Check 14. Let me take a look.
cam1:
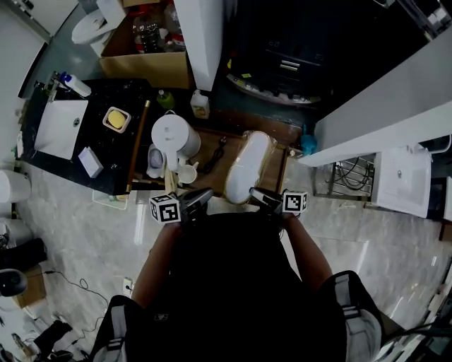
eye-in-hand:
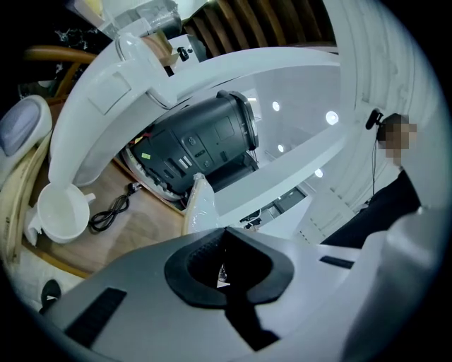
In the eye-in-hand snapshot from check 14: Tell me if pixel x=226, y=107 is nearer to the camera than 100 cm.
yes
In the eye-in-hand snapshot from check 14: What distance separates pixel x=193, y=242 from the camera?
about 7.7 cm
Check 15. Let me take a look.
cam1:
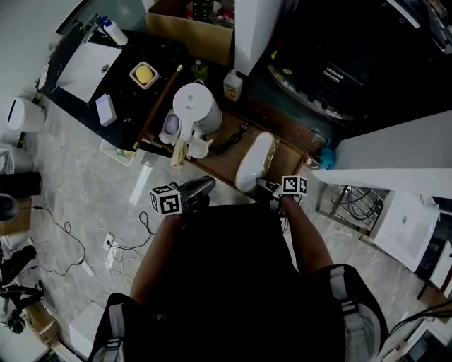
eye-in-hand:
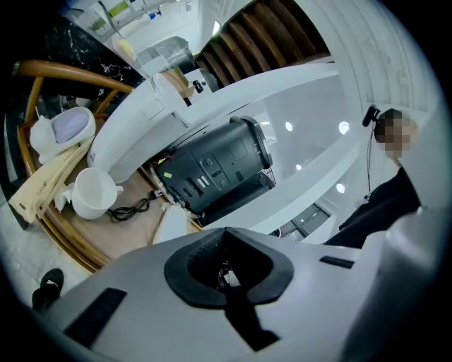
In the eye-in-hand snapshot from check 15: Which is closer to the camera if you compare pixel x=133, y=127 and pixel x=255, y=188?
pixel x=133, y=127
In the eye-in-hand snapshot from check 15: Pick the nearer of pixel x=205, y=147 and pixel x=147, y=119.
pixel x=147, y=119
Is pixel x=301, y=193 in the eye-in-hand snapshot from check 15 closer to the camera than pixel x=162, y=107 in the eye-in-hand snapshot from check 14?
no
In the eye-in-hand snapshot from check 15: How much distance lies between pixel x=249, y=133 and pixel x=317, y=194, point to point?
about 79.4 cm
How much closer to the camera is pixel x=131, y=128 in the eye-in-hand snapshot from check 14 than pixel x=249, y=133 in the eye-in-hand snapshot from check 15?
68.1 cm
